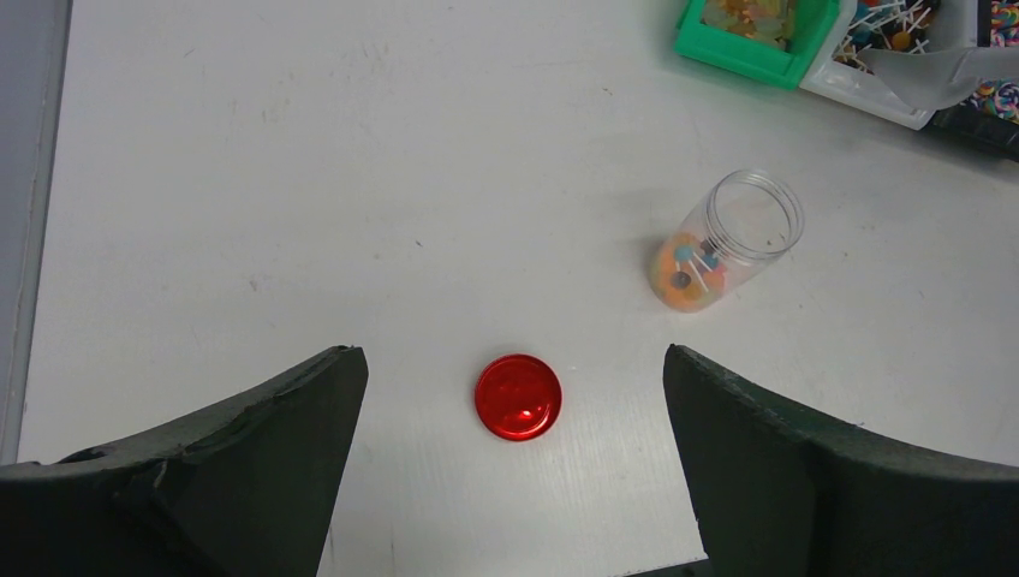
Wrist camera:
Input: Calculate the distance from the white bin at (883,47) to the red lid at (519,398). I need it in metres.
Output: 0.498 m.
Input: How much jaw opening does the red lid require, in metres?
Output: 0.066 m.
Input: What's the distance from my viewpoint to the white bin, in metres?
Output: 0.510 m.
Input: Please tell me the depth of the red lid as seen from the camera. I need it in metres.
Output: 0.391 m.
